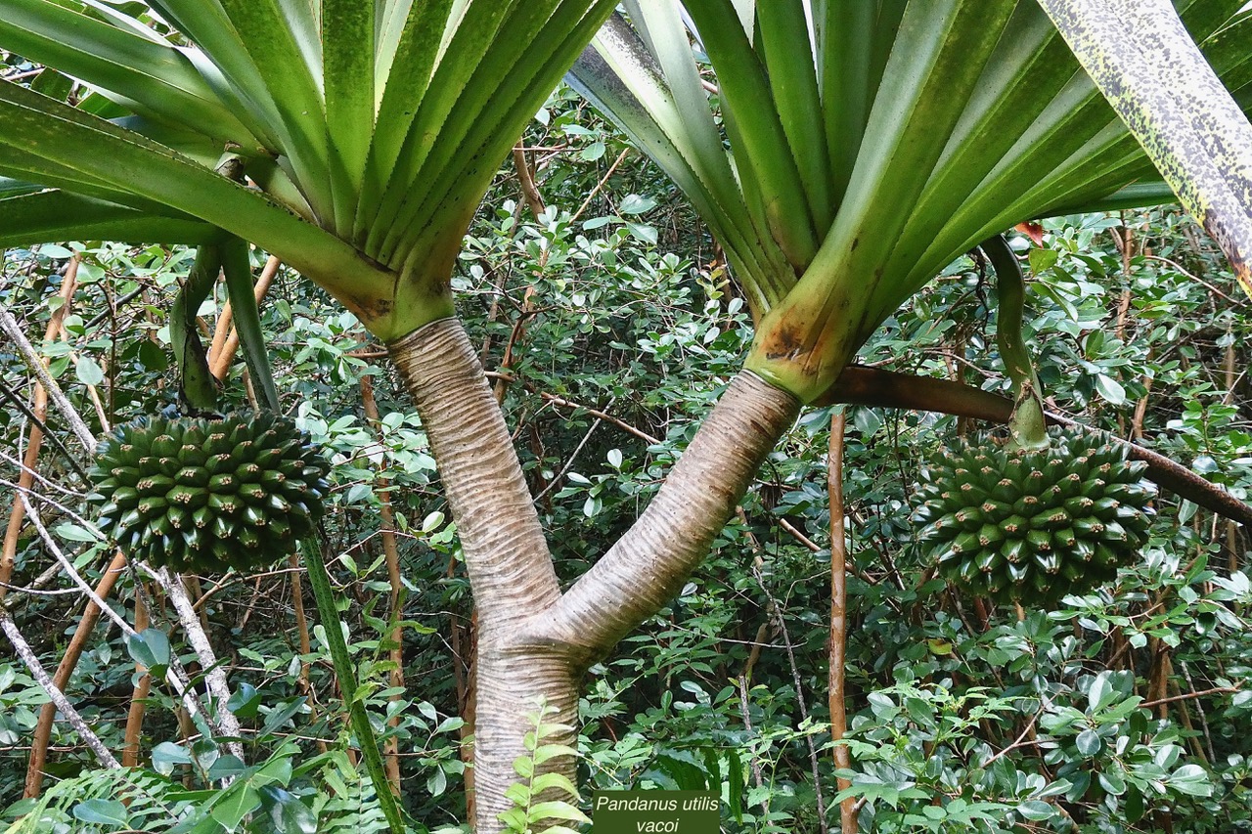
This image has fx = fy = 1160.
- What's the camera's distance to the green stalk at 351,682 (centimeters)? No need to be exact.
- That's 97 cm.
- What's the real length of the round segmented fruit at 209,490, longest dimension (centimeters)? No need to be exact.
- I'd say 19 cm.
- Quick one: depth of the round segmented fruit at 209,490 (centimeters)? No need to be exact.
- Looks like 92 cm.
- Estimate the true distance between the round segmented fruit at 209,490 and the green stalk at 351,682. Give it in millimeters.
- approx 200 mm
